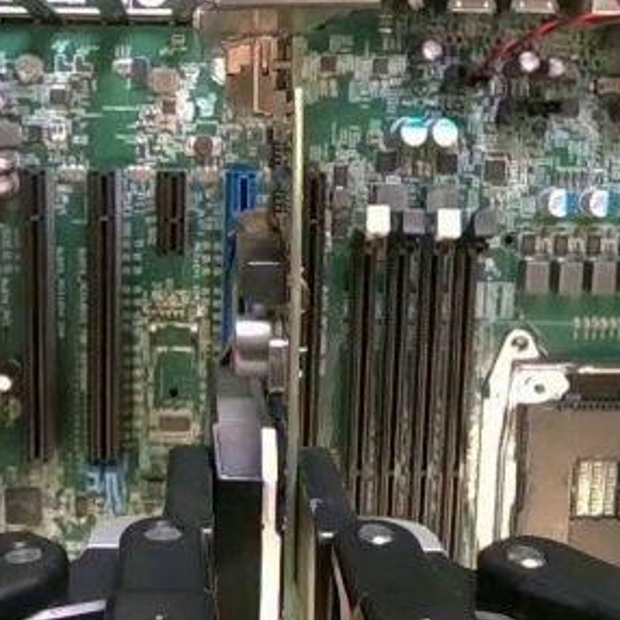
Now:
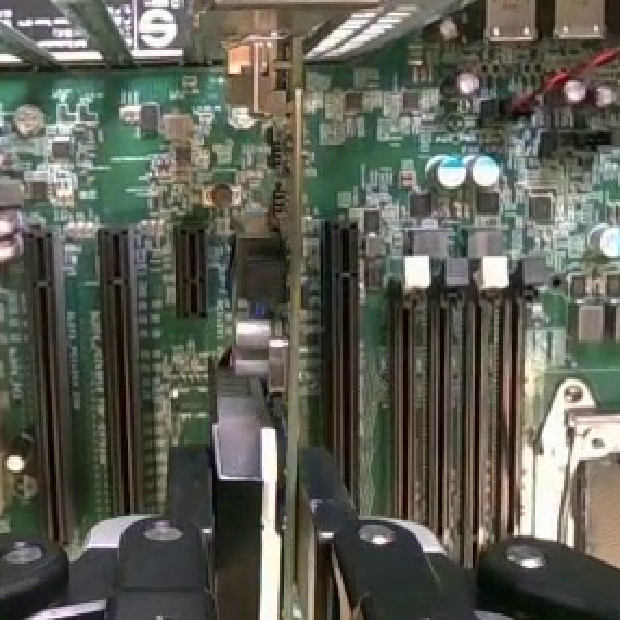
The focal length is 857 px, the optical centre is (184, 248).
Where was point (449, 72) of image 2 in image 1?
[416, 41]
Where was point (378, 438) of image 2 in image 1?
[338, 377]
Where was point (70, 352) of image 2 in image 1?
[58, 284]
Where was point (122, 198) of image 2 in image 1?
[111, 144]
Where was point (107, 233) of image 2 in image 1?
[96, 174]
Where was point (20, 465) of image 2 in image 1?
[7, 384]
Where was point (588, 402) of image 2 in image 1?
[533, 352]
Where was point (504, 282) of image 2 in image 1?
[456, 233]
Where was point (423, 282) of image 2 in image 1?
[383, 230]
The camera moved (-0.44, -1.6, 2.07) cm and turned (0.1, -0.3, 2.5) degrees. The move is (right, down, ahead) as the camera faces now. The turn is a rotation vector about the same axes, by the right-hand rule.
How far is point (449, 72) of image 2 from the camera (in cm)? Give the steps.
In image 1: (416, 41)
Lens distortion: small
Corrected for the turn = (416, 41) rotated by (-0.1, 0.3, -2.5) degrees = (411, 32)
Disparity in y = 32 - 72 = -40 px
Pixels from centre = 32 - 248 = -216 px
Depth = (focal length * move down - pixels from centre * move ahead) / disparity = (857 * (-1.6) - (-216) * 2.07) / (-40) = (-1371.2 - (-447.12)) / (-40) = -924.08 / (-40) = 23.1 cm
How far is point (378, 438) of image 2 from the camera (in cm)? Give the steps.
In image 1: (338, 377)
Lens distortion: small
Corrected for the turn = (338, 377) rotated by (-0.1, 0.3, -2.5) degrees = (348, 372)
Disparity in y = 372 - 438 = -66 px
Pixels from centre = 372 - 248 = 124 px
Depth = (focal length * move down - pixels from centre * move ahead) / disparity = (857 * (-1.6) - 124 * 2.07) / (-66) = (-1371.2 - 256.68) / (-66) = -1627.88 / (-66) = 24.7 cm
